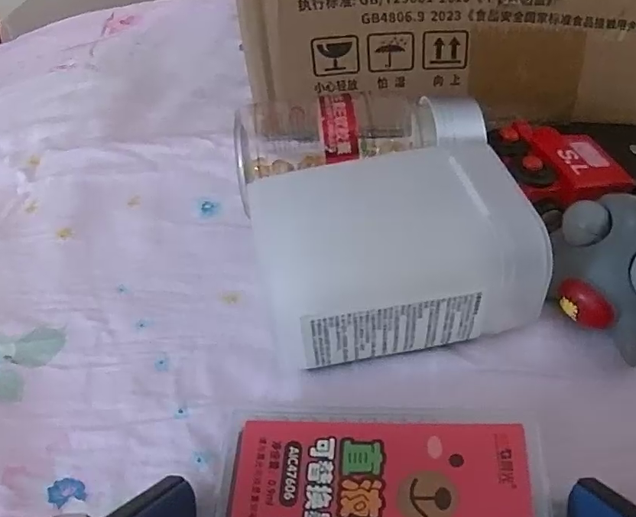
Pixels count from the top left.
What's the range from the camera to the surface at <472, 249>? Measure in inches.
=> It's 6.1 inches away.
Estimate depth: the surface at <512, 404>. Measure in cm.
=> Close to 15.8 centimetres.
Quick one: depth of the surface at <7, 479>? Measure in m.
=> Around 0.151 metres.
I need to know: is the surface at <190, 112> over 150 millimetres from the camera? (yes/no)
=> Yes.
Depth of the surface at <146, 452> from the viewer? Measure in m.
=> Around 0.157 metres.
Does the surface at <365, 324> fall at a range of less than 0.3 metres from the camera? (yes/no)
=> Yes.
